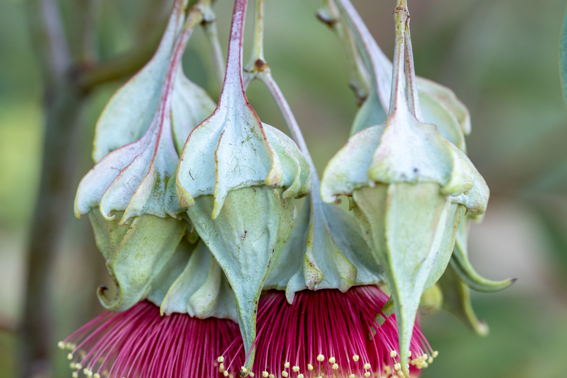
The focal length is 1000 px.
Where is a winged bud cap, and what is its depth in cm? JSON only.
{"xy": [406, 189], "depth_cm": 15.5}
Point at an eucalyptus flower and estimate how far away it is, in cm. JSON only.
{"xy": [176, 345], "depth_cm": 18.8}
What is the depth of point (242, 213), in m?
0.166
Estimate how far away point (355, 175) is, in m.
0.158
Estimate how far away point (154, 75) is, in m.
0.187
